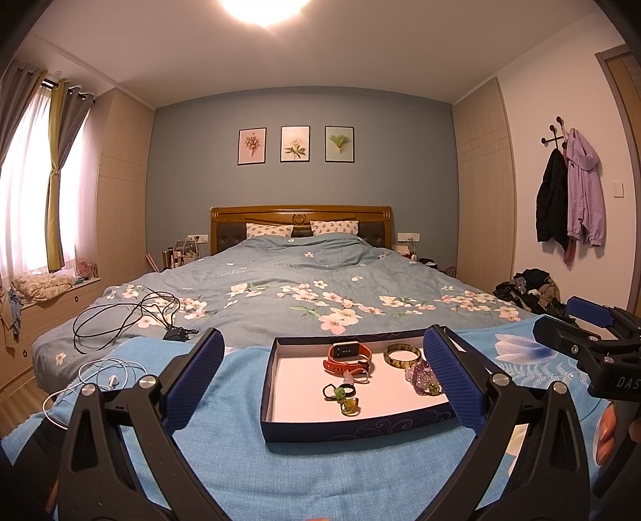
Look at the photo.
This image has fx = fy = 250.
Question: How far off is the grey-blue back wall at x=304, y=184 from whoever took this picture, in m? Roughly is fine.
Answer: That's 2.39 metres.

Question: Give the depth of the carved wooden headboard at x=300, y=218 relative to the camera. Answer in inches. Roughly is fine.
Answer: Close to 92 inches.

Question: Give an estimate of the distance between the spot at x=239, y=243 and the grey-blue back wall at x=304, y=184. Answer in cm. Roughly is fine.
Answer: I'd say 87 centimetres.

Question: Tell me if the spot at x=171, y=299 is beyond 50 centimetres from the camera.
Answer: Yes

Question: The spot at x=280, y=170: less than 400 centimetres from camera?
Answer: Yes

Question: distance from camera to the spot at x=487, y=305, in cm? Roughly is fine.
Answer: I'd say 79 centimetres.

